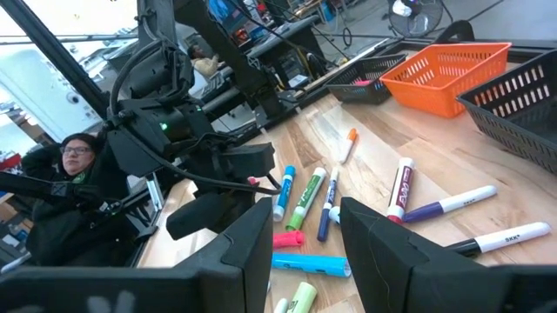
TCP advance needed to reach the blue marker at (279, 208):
26.2 centimeters
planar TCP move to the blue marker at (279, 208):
Left by 1.1 centimeters; down by 15.8 centimeters
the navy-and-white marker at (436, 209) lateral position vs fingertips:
Right by 14.2 centimeters
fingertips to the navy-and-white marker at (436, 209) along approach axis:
14.3 centimeters
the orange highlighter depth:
48.0 centimeters
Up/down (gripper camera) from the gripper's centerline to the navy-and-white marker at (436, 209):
Down
